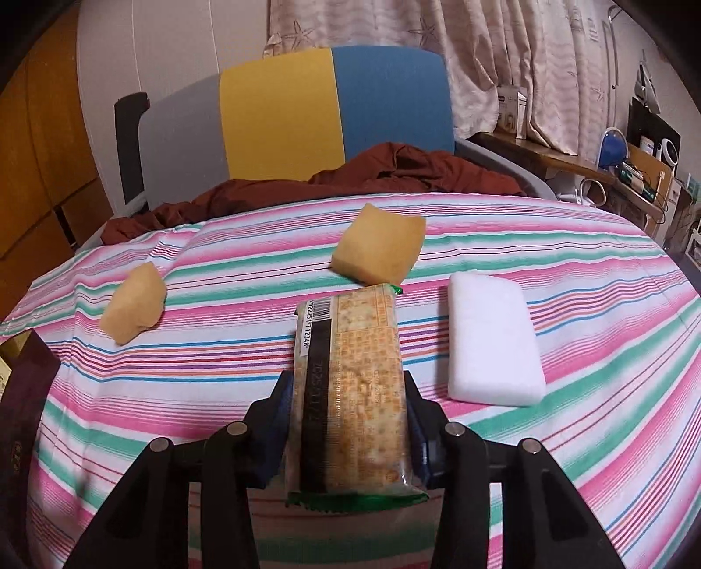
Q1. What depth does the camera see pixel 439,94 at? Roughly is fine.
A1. Roughly 645mm.

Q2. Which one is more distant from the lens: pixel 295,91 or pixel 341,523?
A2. I'd go with pixel 295,91.

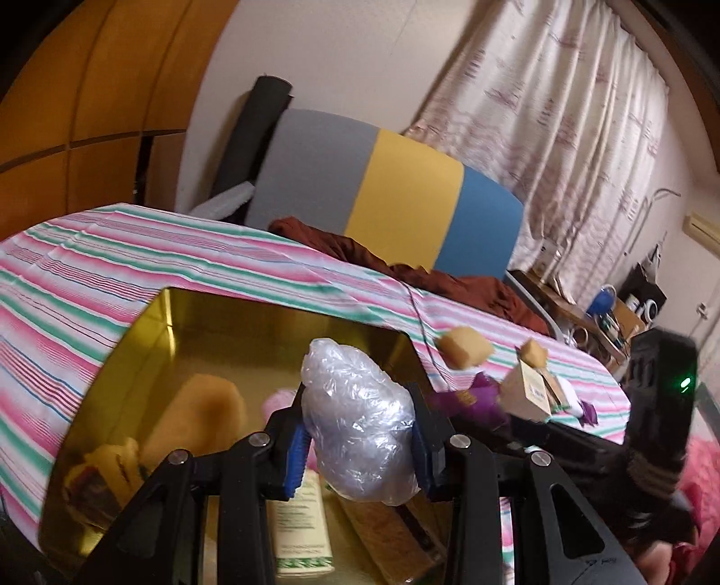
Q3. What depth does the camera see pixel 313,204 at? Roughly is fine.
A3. Roughly 943mm.

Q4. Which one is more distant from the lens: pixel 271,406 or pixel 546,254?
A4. I'd go with pixel 546,254.

